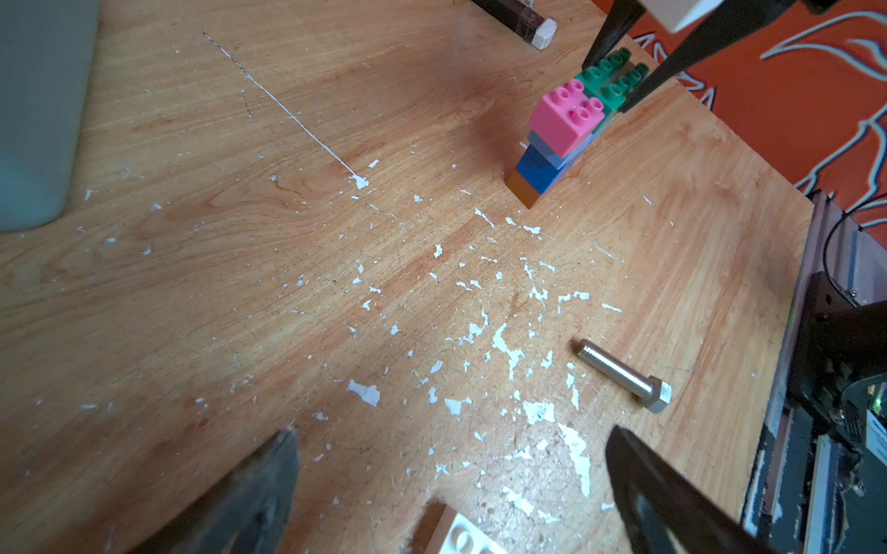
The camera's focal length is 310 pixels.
Operator: Sliding the bolt at x=651, y=389 straight sideways out of the frame, which way is the shorter trip, right or left?
Robot: right
Operator: If a curtain were drawn across the photo starting from the right edge, would the bolt at x=651, y=389 be hidden before the centre is?
Robot: yes
Operator: If the gripper moved left, as seen from its wrist camera, would that carry it toward the pink brick at x=568, y=114?
Robot: no
